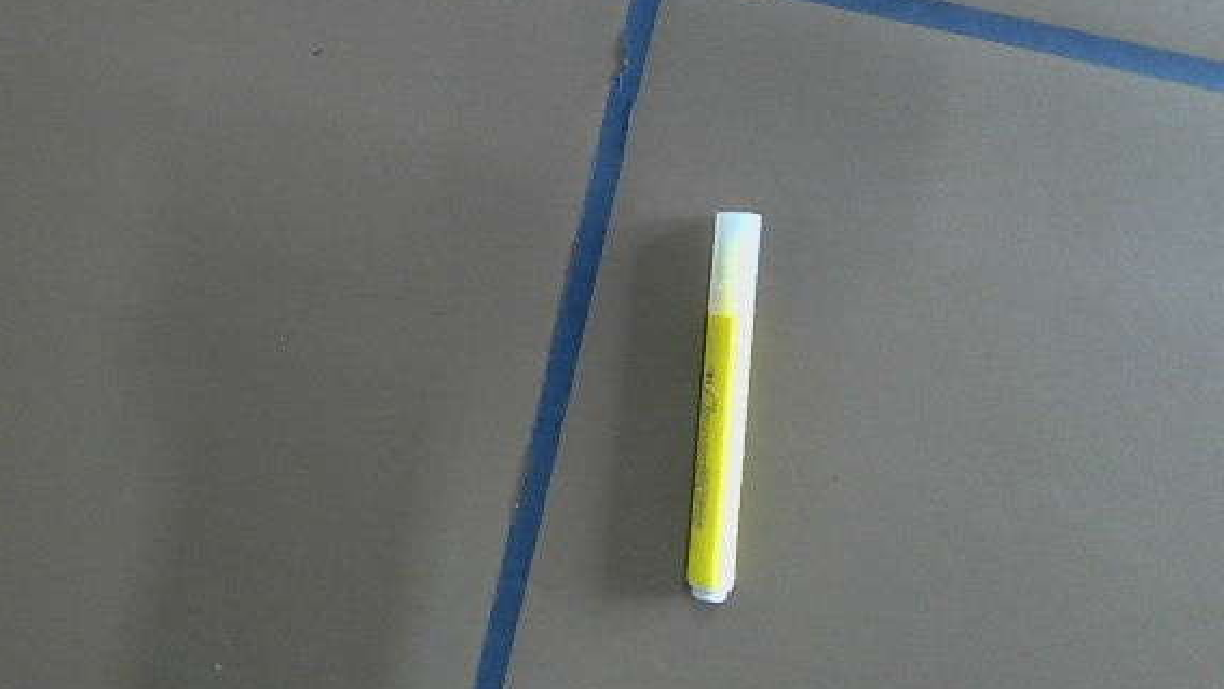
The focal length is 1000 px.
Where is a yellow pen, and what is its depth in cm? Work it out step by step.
Position in the image: (722, 417)
Endpoints: (708, 601), (738, 211)
Span in the image = sqrt((738 - 708)^2 + (601 - 211)^2) = 391 px
Real span: about 13.4 cm
Depth = focal length * real span / span in the image = 1000 * 13.4 / 391 = 34.3 cm
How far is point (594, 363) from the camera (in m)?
0.355
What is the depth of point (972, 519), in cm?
35.2
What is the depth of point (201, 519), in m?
0.355
